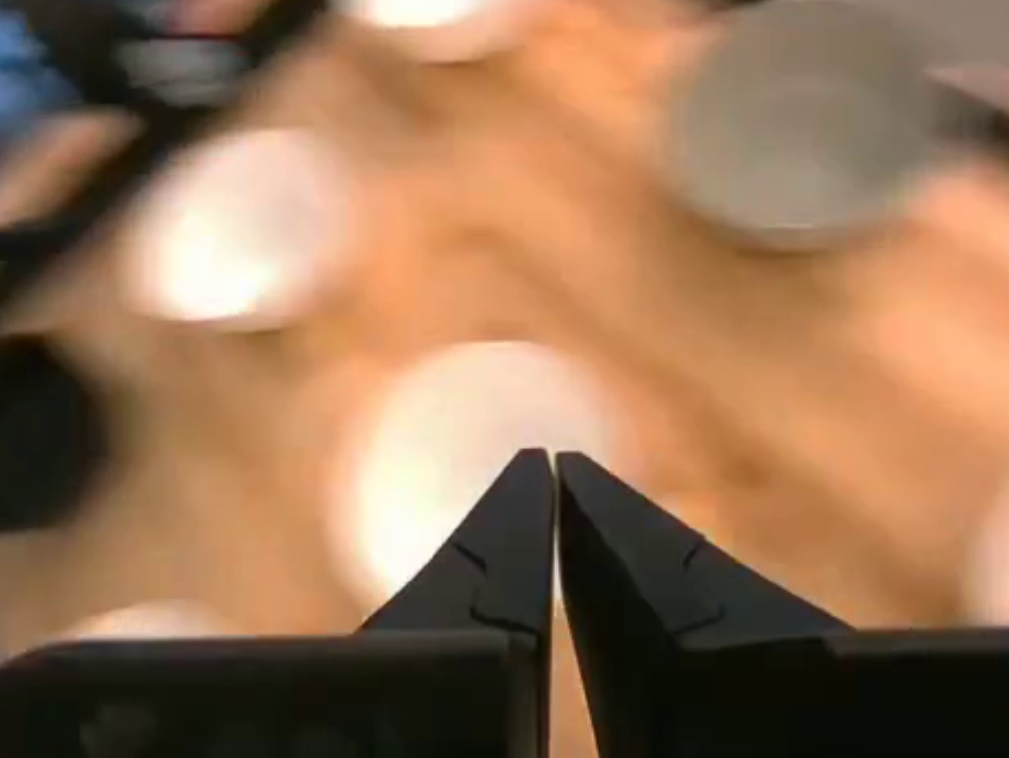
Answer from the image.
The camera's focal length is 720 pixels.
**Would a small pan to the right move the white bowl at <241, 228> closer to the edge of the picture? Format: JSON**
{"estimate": "yes"}

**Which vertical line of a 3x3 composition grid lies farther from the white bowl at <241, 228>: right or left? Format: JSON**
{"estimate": "right"}

